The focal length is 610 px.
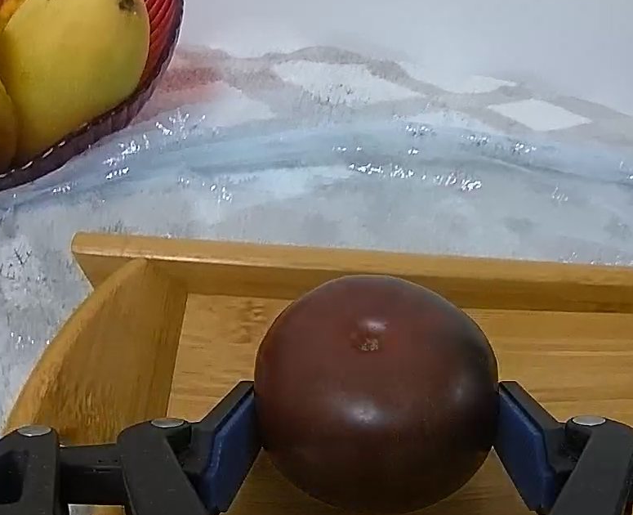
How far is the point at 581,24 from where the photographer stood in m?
0.496

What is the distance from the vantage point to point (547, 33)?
506 millimetres

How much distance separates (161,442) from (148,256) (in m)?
0.118

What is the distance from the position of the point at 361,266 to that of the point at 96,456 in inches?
5.25

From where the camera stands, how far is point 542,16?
496mm

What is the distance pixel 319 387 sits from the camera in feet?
0.426

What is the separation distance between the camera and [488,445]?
0.440 feet

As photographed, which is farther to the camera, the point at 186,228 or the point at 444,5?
the point at 444,5

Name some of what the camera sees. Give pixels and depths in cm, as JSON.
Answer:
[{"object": "wooden tray", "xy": [548, 293], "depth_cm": 22.2}, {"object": "dark purple fruit", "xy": [376, 392], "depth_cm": 12.6}]

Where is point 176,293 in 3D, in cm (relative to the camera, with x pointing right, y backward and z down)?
(-5.0, -21.1, 1.2)

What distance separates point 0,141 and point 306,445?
8.79 inches

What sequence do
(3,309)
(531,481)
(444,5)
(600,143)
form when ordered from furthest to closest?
(444,5), (600,143), (3,309), (531,481)

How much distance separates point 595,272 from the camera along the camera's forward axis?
0.734 feet

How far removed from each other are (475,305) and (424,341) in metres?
0.097

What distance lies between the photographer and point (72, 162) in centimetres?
27.4

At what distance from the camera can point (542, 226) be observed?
29.1 cm

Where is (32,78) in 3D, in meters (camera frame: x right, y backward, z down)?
(-0.136, -0.257, -0.083)

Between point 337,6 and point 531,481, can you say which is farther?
point 337,6
